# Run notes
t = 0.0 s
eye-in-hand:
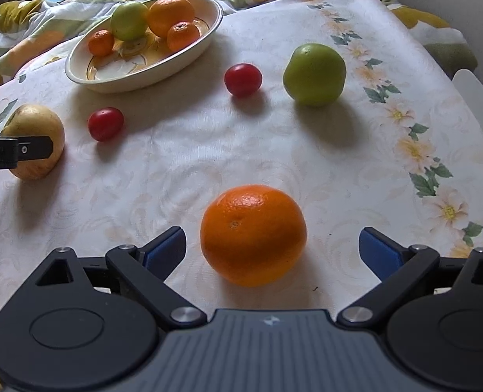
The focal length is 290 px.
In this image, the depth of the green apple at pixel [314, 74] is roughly 197 mm.
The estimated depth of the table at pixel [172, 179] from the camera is 210 mm.
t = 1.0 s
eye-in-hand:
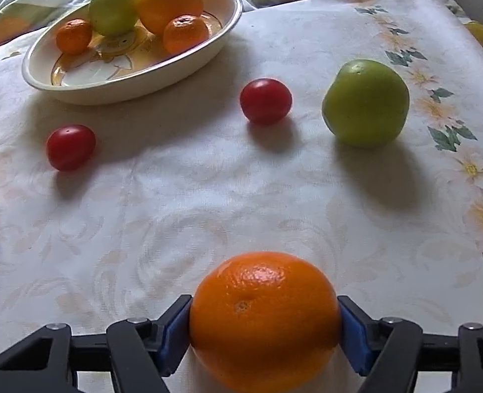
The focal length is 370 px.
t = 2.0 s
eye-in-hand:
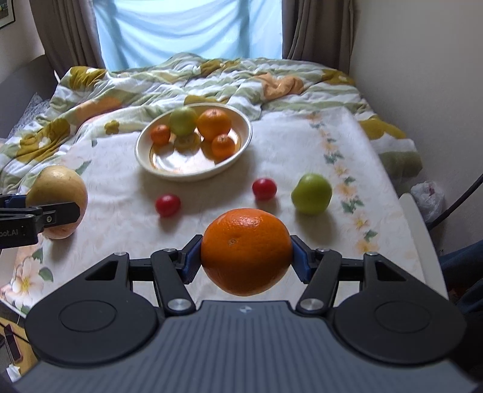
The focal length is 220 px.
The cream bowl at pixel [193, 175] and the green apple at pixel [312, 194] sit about 149 mm from each other.
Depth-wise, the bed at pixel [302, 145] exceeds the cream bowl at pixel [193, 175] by 85 mm.
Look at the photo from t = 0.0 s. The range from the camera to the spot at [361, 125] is 213 mm.
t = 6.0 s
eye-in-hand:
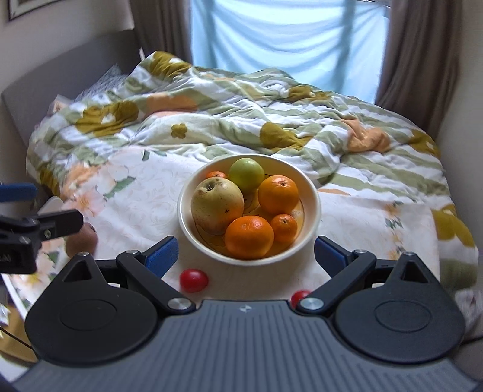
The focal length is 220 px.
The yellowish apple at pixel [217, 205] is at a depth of 265 mm.
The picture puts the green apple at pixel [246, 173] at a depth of 316 mm.
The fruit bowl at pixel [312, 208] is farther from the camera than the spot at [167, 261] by 189 mm.
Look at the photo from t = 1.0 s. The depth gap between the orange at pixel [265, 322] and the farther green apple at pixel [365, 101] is 82 mm.
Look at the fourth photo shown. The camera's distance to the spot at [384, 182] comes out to 617 mm.
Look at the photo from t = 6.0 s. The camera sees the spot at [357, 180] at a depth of 632 mm.
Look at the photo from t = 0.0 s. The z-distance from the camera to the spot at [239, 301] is 161 mm.
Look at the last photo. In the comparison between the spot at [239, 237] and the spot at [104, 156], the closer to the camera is the spot at [239, 237].
